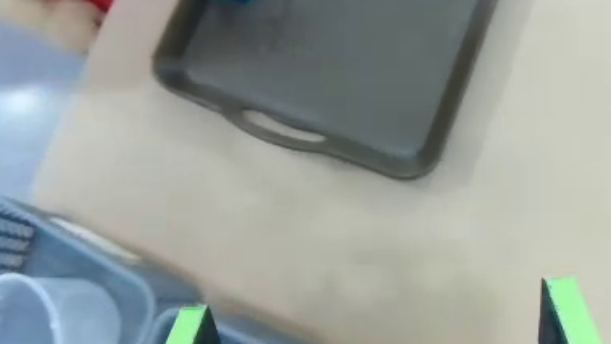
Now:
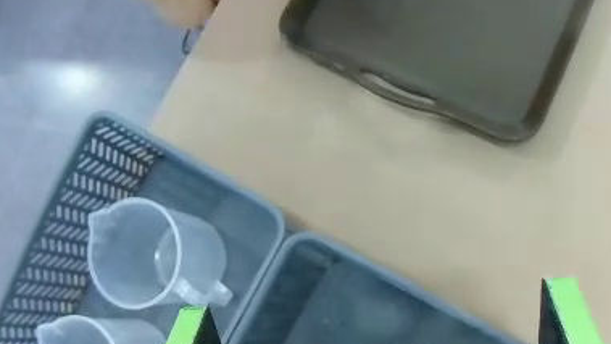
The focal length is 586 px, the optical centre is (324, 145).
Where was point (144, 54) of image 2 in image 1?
[68, 76]
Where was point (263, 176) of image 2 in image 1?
[150, 231]
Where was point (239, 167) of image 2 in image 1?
[125, 222]
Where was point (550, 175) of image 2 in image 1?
[456, 209]
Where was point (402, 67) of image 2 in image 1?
[286, 101]
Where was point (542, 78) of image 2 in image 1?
[441, 101]
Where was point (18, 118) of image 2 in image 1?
out of view
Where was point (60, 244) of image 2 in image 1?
out of view
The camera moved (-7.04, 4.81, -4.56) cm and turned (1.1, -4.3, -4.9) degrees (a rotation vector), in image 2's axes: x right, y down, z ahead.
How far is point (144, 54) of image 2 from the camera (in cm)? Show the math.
In image 1: (68, 76)
Lens distortion: too large to triangulate
Depth ~ 180.2 cm
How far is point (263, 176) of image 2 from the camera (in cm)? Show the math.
In image 1: (150, 231)
Lens distortion: too large to triangulate
Depth ~ 59.9 cm
